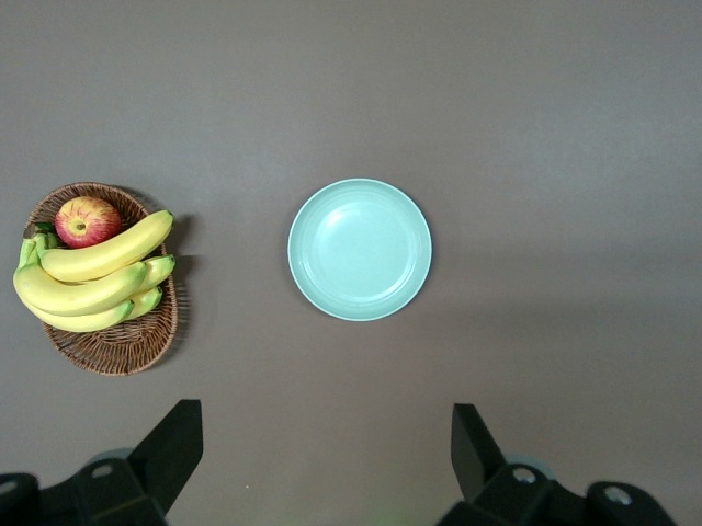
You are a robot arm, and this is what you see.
Input: Would pulling the apple to the right bring it closer to the centre of the photo?
Output: yes
Input: Is it false that the mint-green plate located at (359, 243) is bigger than the apple in real life?
Output: no
Input: If the apple is the target, which direction of camera turn would correct the aim, right or left?
Output: left
Input: If a list named the apple as the compact one and the mint-green plate located at (359, 243) as the bulky one, would the list contain an error?
Output: no
